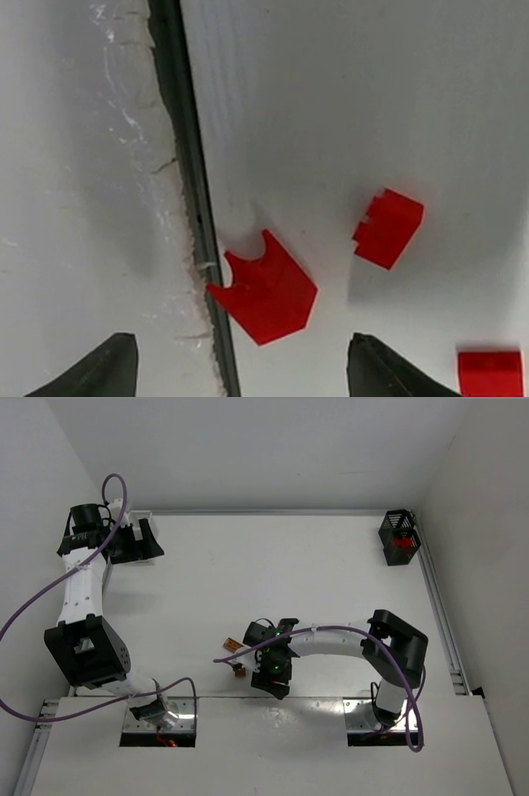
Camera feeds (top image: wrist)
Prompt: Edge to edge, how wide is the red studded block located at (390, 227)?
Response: about 0.011 metres

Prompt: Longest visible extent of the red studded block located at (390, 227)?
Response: about 0.017 metres

